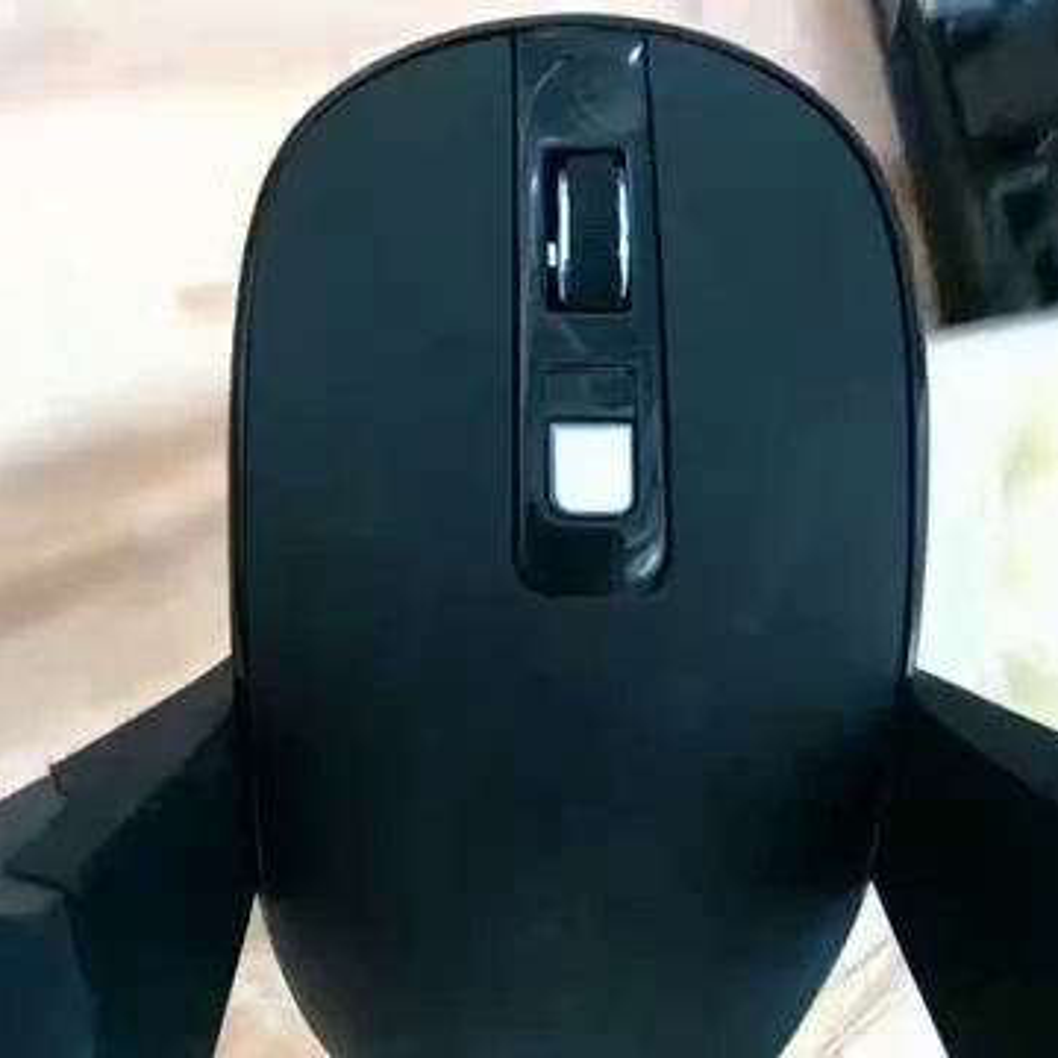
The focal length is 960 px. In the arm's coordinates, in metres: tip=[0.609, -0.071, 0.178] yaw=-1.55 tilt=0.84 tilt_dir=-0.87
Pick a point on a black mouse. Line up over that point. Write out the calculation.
Black mouse: at (571, 501)
Spot straight below the gripper: (561, 703)
Offset right in the image ≈ -0.020 m
Offset up in the image ≈ 0.018 m
Image right, in the arm's axes = (cos(yaw), sin(yaw)) = (cos(-1.55), sin(-1.55)) = (0.021, -1.000)
Image up, in the arm's axes = (-sin(yaw), cos(yaw)) = (1.000, 0.021)
Move = offset right × image right + offset up × image up = -0.020 × (0.021, -1.000) + 0.018 × (1.000, 0.021) = (0.018, 0.020) m
Target = tip + move = (0.609, -0.071) + (0.018, 0.020) = (0.627, -0.051) m
Length of the move = √(0.018² + 0.020²) = 0.027 m
Lined up before the move (within 0.02 m)? 0.027 ≥ 0.02, so no
